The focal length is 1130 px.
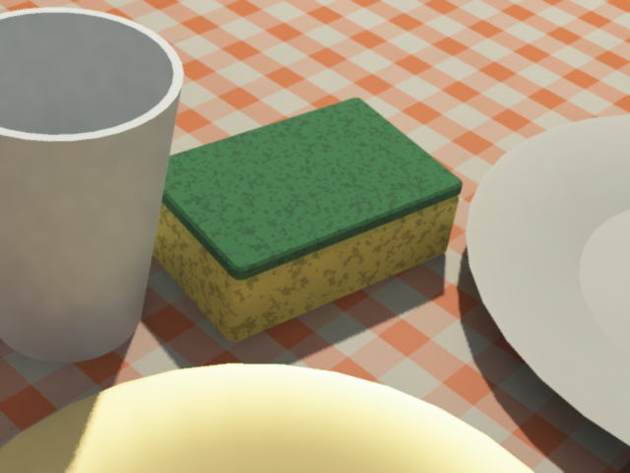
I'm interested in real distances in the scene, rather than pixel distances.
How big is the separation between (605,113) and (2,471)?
1.127ft

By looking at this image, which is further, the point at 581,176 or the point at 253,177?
the point at 581,176

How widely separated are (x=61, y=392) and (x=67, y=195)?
0.08 m

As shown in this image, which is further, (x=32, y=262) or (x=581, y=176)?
(x=581, y=176)

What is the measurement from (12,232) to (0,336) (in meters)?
0.06

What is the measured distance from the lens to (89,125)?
1.279 ft

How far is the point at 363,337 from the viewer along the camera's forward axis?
1.348ft

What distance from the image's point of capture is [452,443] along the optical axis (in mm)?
356

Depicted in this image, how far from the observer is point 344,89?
0.54m

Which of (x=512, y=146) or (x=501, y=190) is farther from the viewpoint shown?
(x=512, y=146)

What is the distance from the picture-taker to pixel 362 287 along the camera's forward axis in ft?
1.40

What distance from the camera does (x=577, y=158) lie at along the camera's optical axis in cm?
49.1

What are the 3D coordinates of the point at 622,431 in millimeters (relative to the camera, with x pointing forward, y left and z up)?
(366, -99, -63)

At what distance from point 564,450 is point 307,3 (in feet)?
1.01

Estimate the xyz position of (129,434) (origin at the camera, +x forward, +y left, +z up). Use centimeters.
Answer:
(34.7, 5.7, -6.1)

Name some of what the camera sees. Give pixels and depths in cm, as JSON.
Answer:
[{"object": "cup", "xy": [82, 181], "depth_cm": 32.7}]

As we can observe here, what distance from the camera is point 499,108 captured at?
0.54 m

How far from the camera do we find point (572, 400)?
37.3cm
